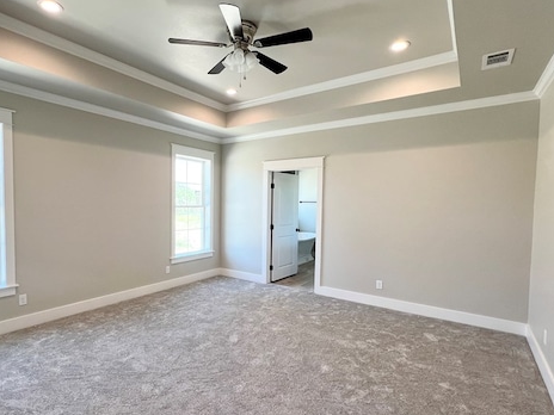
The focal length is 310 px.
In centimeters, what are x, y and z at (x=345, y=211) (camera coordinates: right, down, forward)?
(97, 7, 481)

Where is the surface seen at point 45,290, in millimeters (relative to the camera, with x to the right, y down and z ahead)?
(-2743, 983, 3310)

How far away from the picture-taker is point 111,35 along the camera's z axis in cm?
286

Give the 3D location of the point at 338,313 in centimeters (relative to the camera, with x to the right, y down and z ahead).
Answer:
(77, 140, 420)

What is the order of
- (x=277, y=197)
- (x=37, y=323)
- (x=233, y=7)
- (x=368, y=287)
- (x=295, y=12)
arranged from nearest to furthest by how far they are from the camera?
(x=233, y=7)
(x=295, y=12)
(x=37, y=323)
(x=368, y=287)
(x=277, y=197)

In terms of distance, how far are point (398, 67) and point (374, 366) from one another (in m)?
3.15

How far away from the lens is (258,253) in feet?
18.4

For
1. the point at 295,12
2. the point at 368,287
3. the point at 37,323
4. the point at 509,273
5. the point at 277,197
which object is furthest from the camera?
the point at 277,197

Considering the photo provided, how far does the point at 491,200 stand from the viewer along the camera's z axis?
3.95 meters

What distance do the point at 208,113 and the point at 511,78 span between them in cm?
360

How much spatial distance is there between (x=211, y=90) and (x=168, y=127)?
102 cm

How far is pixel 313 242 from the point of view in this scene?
305 inches

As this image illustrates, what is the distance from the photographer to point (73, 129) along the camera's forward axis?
359 centimetres

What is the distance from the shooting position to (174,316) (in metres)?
3.71

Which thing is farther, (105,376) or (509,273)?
(509,273)

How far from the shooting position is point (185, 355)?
2767 mm

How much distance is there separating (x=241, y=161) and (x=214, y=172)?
0.56 m

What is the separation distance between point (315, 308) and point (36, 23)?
4425mm

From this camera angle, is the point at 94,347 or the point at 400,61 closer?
the point at 94,347

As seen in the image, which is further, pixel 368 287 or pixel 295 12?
pixel 368 287

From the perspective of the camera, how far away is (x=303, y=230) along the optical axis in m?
8.54

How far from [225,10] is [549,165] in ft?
10.3

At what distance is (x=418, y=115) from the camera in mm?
4319
